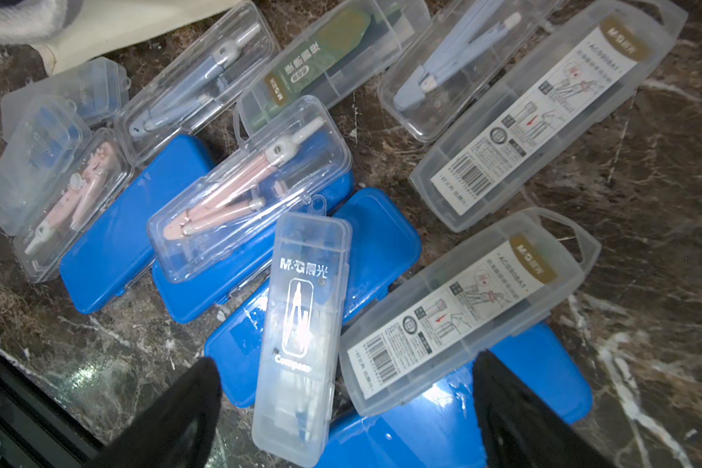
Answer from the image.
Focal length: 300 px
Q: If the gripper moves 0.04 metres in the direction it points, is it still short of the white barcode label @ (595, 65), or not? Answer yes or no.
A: yes
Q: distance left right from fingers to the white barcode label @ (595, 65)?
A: right: 4.6 inches
